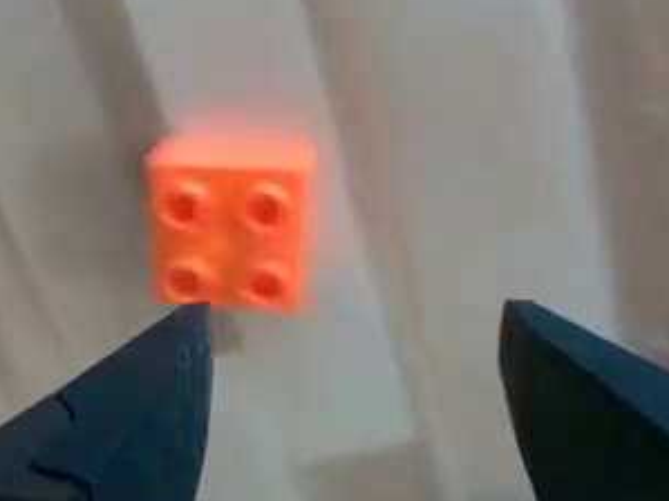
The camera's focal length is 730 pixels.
Let's figure out how wide the orange-yellow block located at (233,222) is. Measure in centimetres. No need to be exact. Format: JSON
Answer:
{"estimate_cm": 3}
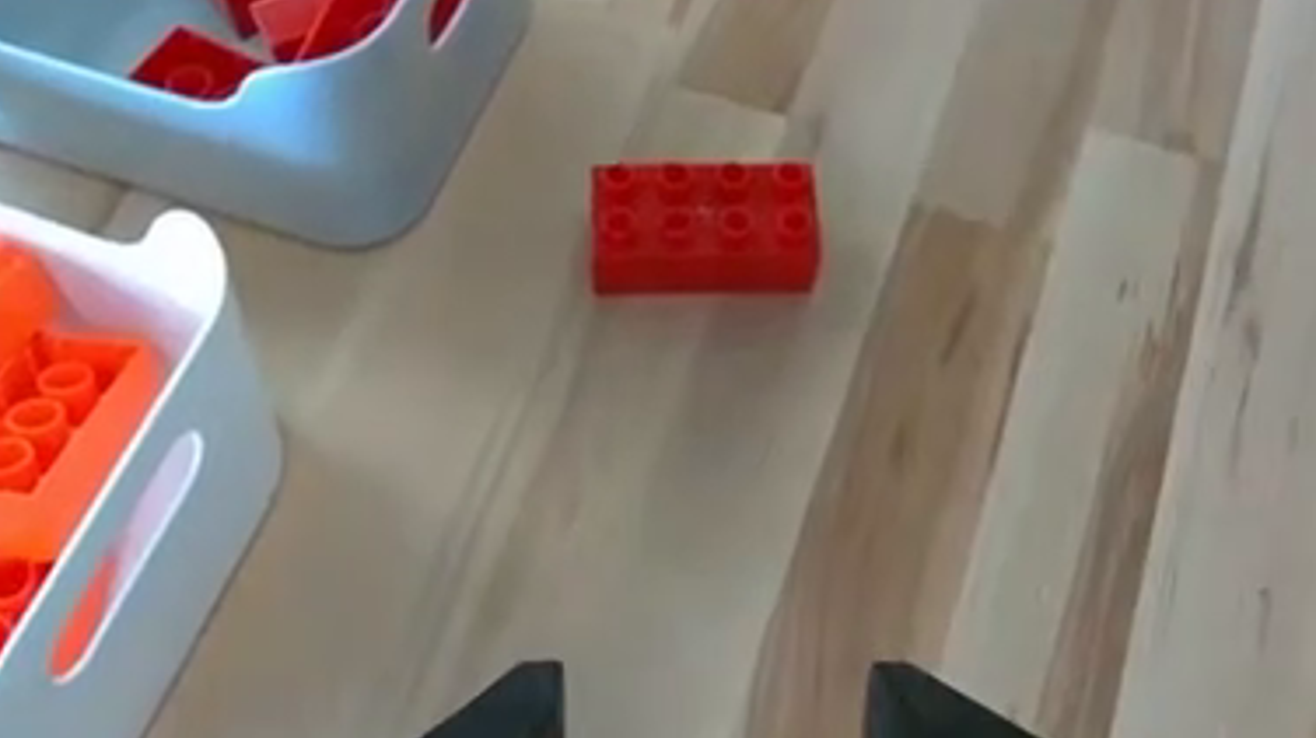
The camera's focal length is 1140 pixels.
Let's figure out how wide the red block located at (705,225) is. Measure in centimetres. No need to be exact. Format: JSON
Answer:
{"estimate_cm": 4}
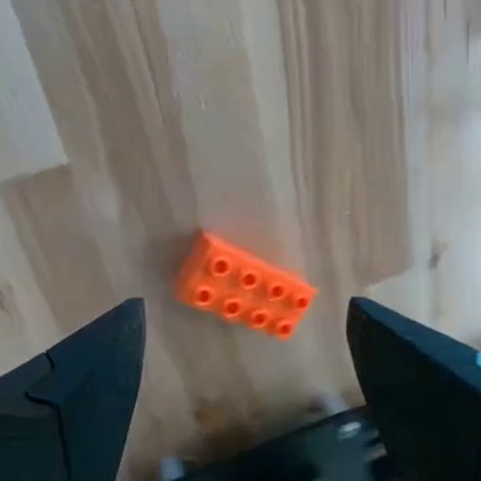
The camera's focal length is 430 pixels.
Let's figure out how wide the orange block located at (245,289) is. Measure in centimetres. No need to be exact. Format: JSON
Answer:
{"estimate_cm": 3}
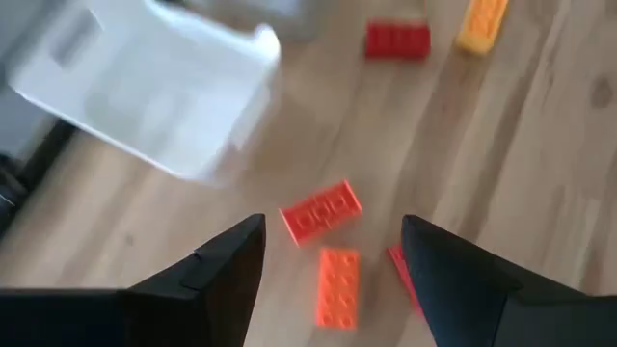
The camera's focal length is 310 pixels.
Let's figure out how wide the orange-red block located at (320,211) is. Measure in centimetres. No need to be exact. Format: JSON
Answer:
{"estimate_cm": 3}
